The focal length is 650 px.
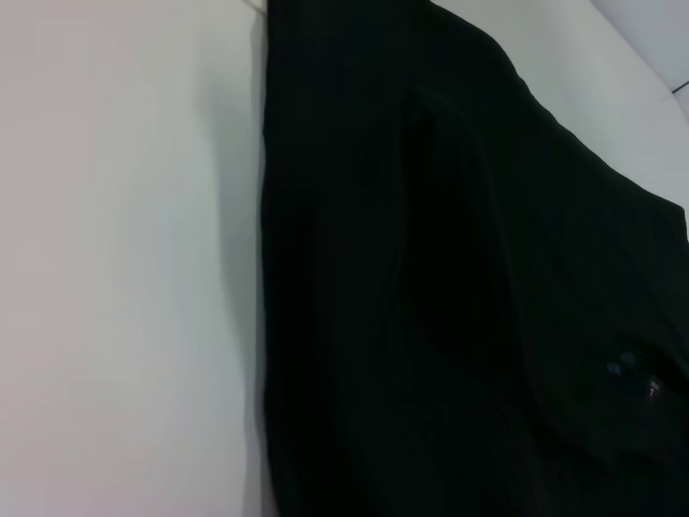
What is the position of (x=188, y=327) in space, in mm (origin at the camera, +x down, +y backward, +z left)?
(19, -196, 44)

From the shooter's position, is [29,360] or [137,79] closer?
[29,360]

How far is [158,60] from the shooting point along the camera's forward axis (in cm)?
24.5

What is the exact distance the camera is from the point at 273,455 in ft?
0.645

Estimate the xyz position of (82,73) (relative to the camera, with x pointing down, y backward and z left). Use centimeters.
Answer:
(-6.2, -21.6, 8.3)

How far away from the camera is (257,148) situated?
0.863ft

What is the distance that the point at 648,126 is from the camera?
2.766 ft

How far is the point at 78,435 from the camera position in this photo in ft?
0.520

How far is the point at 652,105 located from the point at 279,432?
0.907 m

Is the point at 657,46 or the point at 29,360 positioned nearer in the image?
the point at 29,360

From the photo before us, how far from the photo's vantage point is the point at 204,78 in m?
0.260

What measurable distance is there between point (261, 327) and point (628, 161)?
583mm

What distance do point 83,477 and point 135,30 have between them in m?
0.163

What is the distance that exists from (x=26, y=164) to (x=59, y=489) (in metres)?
0.090

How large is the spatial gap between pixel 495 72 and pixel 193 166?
1.009ft

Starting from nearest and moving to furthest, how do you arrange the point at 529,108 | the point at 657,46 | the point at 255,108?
the point at 255,108 < the point at 529,108 < the point at 657,46

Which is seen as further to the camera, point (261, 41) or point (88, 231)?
point (261, 41)

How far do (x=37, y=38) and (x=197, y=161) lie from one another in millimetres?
62

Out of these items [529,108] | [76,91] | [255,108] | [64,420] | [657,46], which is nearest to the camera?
[64,420]

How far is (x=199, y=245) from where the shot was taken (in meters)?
0.216

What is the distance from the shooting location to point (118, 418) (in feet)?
0.551

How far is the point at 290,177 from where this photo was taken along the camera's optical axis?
0.263 m

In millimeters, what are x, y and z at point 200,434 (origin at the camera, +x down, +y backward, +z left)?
(47, -182, 38)
